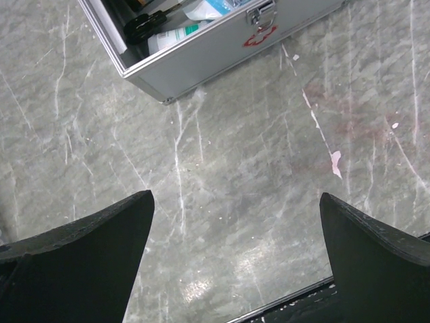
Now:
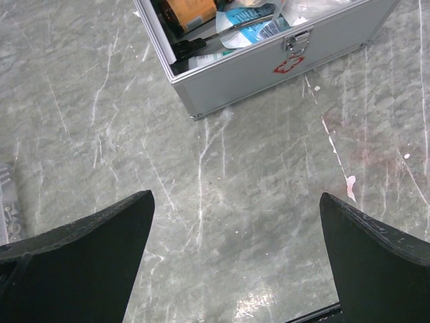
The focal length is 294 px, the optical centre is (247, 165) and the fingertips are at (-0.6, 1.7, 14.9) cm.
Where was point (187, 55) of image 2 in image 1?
[146, 34]
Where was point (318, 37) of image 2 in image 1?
[287, 4]
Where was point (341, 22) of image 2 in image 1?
out of view
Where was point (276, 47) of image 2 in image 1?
[240, 22]
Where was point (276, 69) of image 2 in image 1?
[247, 43]
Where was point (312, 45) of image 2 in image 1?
[281, 14]
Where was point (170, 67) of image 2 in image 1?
[119, 58]
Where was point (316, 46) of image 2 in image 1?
[288, 13]
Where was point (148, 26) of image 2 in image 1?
[89, 11]
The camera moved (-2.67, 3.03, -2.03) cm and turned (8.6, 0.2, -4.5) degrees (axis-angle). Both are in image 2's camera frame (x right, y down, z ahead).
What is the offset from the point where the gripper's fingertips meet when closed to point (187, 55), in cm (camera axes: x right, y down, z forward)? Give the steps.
In image 1: (146, 34)
Lens distortion: small
Corrected for the turn = (146, 34) rotated by (-8.6, -0.2, 4.5) degrees = (159, 77)
Shift in x = 159 - 187 = -28 px
Pixels from centre = 159 - 247 = -88 px
Depth = (focal length * move right - pixels from centre * move ahead) / shift = (294 * (-2.67) - (-88) * (-2.03)) / (-28) = (-784.98 - 178.64) / (-28) = -963.62 / (-28) = 34.4 cm
Right of the camera = (x - centre x) * depth / focal length = (187 - 247) * 34.4 / 294 = -7.0 cm
Down from the camera = (y - centre y) * depth / focal length = (55 - 165) * 34.4 / 294 = -12.9 cm
From the fingertips = (right, down, depth) - fingertips = (-7.0, -12.9, 34.4) - (-0.6, 1.7, 14.9) = (-6.4, -14.6, 19.5) cm
Between the fingers? no
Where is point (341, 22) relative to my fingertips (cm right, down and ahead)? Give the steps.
In image 1: out of view, so can't triangulate
Depth ≈ 28.4 cm
Right of the camera = (x - centre x) * depth / focal length = (341 - 247) * 28.4 / 294 = 9.1 cm
Down from the camera = (y - centre y) * depth / focal length = (22 - 165) * 28.4 / 294 = -13.8 cm
From the fingertips = (right, down, depth) - fingertips = (9.1, -13.8, 28.4) - (-0.6, 1.7, 14.9) = (9.7, -15.5, 13.5) cm
Between the fingers? no
